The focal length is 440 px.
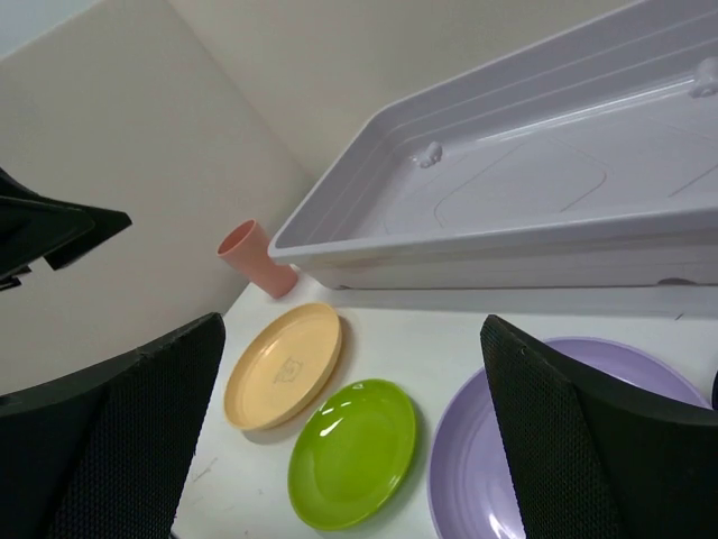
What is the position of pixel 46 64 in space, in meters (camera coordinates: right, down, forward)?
(-0.550, -0.344, 0.743)

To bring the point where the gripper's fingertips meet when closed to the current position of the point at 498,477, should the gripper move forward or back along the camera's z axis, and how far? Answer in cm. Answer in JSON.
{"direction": "forward", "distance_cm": 18.2}

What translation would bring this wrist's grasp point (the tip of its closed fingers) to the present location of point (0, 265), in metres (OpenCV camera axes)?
(-0.224, -0.020, 0.122)

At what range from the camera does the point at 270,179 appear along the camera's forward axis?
1034 millimetres

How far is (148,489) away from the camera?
0.099 meters

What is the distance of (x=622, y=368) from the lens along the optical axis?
12.83 inches

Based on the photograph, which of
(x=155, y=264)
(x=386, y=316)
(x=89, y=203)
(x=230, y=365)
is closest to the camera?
(x=386, y=316)

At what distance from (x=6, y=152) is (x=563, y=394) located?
900 mm

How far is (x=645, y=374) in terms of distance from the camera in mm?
310

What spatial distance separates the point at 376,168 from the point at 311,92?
229 millimetres

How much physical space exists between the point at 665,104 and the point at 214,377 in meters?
0.583

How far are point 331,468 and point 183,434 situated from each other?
349 mm

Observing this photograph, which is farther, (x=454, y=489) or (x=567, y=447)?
(x=454, y=489)

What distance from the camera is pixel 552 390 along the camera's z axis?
9.1cm

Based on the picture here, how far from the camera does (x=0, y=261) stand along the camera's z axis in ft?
0.891

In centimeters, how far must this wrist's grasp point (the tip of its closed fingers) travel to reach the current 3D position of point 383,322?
40.2

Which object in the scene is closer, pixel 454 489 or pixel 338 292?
pixel 454 489

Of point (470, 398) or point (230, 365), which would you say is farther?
point (230, 365)

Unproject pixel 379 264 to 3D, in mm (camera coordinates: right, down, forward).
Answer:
(13, -2, 514)

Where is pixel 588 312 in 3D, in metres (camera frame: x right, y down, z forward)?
(0.193, 0.041, 0.385)

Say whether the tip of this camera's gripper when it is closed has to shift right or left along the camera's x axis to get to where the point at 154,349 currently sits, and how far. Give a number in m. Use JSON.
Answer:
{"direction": "left", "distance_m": 0.046}

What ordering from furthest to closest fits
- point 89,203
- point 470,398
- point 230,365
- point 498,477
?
point 89,203
point 230,365
point 470,398
point 498,477

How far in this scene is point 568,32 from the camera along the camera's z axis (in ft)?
1.819

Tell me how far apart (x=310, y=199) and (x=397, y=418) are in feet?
1.403

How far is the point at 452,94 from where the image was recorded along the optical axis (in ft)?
2.345

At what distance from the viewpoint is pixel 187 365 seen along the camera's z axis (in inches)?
4.70

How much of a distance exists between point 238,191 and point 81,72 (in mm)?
349
